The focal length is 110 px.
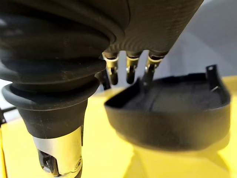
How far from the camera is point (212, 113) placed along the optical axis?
4.47 inches

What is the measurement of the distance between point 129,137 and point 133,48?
11.1 cm

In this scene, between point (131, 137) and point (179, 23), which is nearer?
point (179, 23)

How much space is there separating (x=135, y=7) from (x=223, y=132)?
0.498 feet

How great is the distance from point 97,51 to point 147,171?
0.116 metres

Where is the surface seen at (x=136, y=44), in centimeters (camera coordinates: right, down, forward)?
(1.6, -3.6, 8.3)

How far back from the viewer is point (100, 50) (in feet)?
0.210

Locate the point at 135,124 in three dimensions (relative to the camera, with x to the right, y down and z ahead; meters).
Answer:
(0.023, 0.036, 0.130)

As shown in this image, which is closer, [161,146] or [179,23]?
[179,23]

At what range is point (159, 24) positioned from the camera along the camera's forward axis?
0.198ft

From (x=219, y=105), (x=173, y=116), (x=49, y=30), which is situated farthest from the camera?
(x=219, y=105)

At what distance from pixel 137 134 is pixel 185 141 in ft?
0.168

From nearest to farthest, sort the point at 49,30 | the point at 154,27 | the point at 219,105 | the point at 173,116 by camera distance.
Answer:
1. the point at 49,30
2. the point at 154,27
3. the point at 173,116
4. the point at 219,105

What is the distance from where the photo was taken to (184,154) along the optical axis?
11.6 centimetres

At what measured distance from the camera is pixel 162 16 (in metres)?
0.055

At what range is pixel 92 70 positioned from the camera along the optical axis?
0.204 feet

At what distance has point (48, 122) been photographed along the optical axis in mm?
69

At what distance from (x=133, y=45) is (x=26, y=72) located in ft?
0.228

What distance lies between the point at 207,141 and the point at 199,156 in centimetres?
1.7

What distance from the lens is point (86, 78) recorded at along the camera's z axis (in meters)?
0.066

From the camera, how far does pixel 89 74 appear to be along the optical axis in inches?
2.42

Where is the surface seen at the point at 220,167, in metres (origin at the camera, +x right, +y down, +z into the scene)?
(0.090, 0.064, 0.094)
